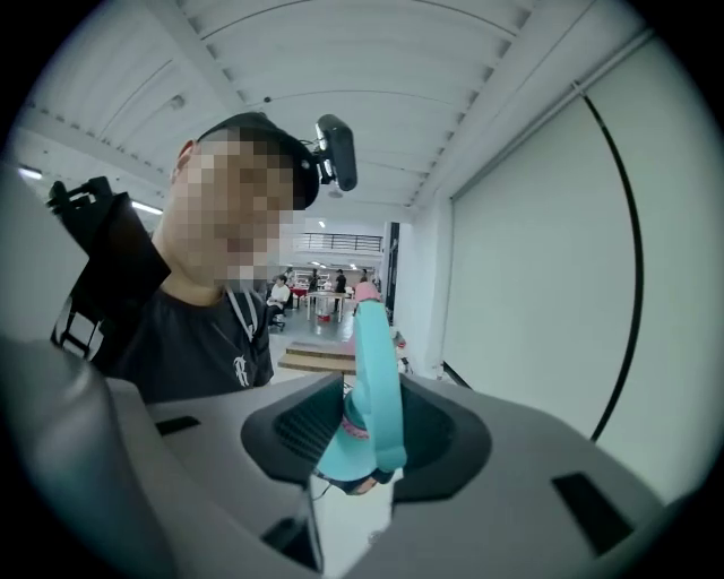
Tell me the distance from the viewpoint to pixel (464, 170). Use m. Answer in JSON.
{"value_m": 1.39}
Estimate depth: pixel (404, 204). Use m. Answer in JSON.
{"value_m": 2.95}
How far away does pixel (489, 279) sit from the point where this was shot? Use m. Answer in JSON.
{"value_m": 1.29}
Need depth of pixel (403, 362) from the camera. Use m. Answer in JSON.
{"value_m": 2.34}
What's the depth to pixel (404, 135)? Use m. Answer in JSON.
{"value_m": 1.33}
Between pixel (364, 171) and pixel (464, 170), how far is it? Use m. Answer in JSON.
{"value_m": 1.26}
